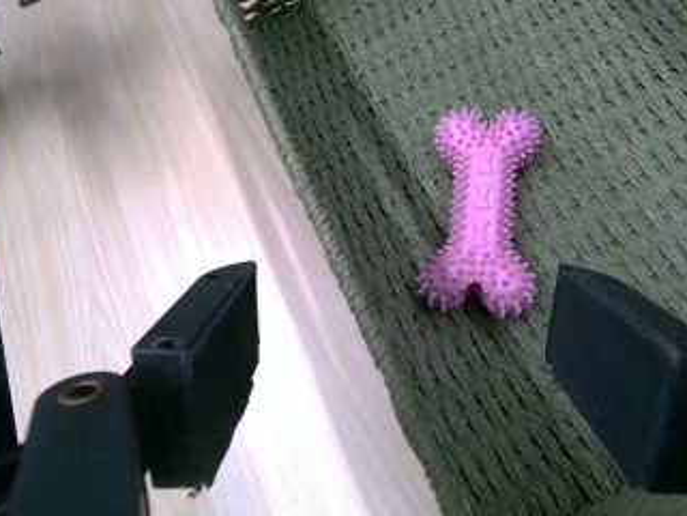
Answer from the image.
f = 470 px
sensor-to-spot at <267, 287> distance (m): 0.289
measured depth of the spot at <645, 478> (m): 0.069
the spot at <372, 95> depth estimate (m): 0.313
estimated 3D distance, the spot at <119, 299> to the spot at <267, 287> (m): 0.104
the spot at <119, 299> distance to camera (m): 0.312
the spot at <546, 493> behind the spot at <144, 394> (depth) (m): 0.144
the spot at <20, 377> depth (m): 0.309
